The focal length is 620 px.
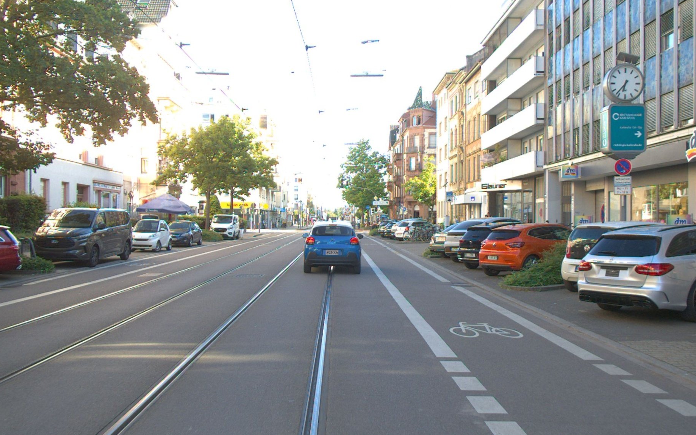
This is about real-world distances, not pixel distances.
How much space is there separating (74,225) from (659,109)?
22152 mm

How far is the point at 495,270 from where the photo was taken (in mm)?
17840

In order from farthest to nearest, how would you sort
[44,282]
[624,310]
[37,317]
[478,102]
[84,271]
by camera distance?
[478,102], [84,271], [44,282], [624,310], [37,317]

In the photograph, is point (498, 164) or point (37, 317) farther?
point (498, 164)

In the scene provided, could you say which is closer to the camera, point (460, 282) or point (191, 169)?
point (460, 282)

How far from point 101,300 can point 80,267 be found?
10.2 metres

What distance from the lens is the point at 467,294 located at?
13.4 metres

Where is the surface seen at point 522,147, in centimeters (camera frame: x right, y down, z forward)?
(1244, -476, 4374)

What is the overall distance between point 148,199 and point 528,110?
1290 inches

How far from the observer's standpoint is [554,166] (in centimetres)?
3543

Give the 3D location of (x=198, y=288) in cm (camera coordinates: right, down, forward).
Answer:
(-339, 153, 1396)

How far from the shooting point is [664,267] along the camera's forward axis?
9.22 meters

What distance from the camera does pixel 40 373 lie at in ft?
20.4

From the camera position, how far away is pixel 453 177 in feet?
218

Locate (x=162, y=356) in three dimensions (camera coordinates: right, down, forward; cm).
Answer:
(-208, 149, 695)

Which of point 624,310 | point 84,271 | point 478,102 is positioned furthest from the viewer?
point 478,102

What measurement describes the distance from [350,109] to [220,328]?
56.7 ft

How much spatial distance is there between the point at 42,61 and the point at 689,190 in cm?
2184

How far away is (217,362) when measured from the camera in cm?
677

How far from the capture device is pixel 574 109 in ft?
107

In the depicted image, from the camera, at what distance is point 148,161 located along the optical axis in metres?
53.8

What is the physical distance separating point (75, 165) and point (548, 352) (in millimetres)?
39466

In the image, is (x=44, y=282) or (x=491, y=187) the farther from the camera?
(x=491, y=187)
